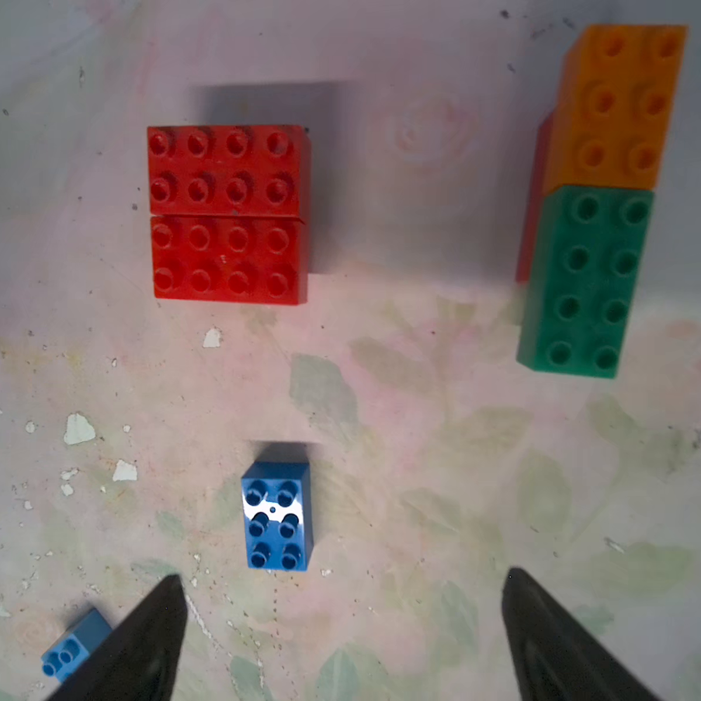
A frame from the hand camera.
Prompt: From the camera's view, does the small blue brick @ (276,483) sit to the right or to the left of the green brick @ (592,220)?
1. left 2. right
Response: 1

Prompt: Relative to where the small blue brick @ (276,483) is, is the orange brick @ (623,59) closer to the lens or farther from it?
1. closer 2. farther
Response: 1

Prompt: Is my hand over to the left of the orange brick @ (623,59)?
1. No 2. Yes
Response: 2

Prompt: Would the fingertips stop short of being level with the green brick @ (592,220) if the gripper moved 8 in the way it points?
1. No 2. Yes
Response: 1

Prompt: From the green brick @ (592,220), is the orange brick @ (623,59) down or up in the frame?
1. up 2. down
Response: 1

